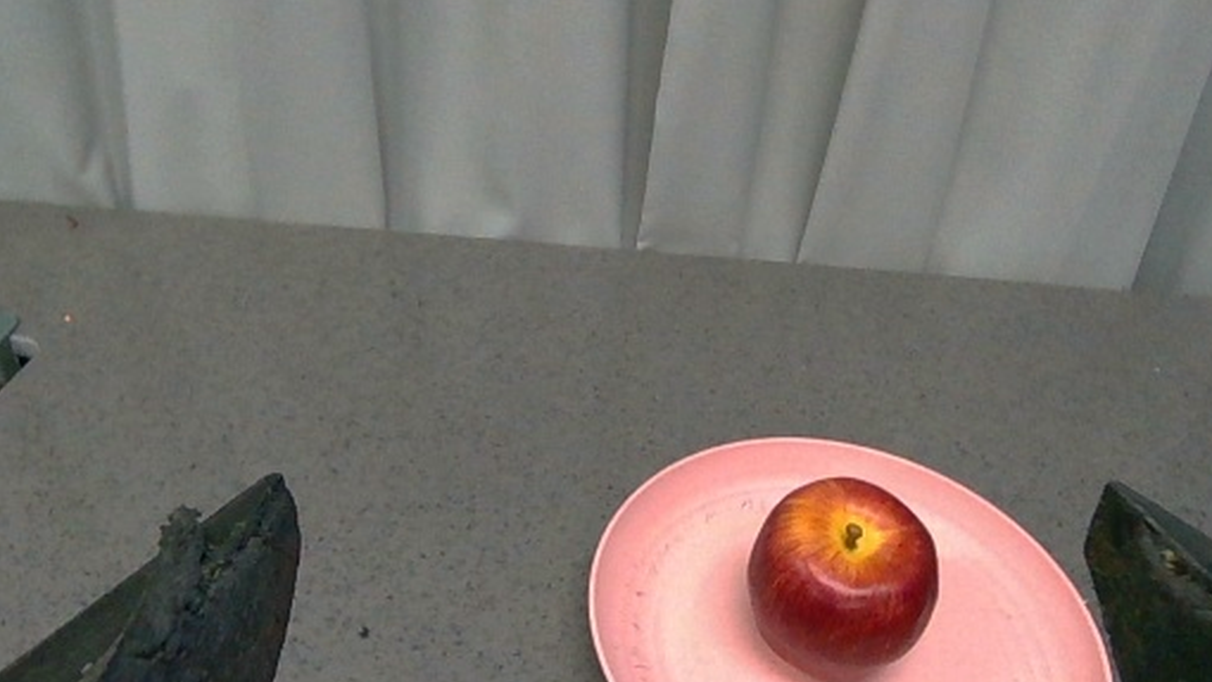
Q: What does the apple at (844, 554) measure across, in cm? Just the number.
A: 7.5
